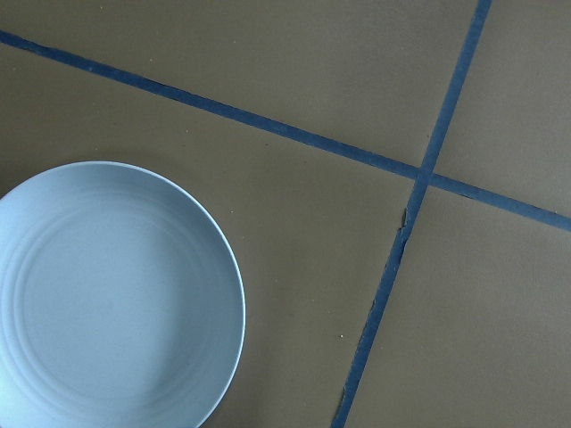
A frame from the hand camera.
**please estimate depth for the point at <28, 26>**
13.6 inches.

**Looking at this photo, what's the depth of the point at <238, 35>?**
13.2 inches.

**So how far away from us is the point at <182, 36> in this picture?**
13.3 inches.

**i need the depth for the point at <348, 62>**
13.0 inches.

